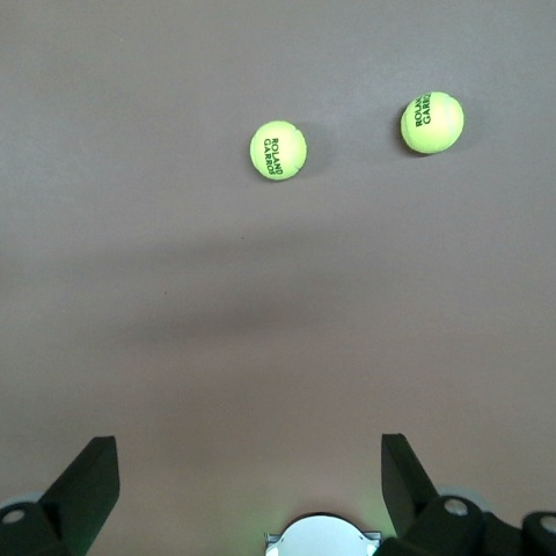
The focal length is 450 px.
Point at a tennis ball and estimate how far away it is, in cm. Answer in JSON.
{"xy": [432, 121], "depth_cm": 48.9}
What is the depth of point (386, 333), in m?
0.621
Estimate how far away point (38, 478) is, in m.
0.741
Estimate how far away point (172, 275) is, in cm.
62.6
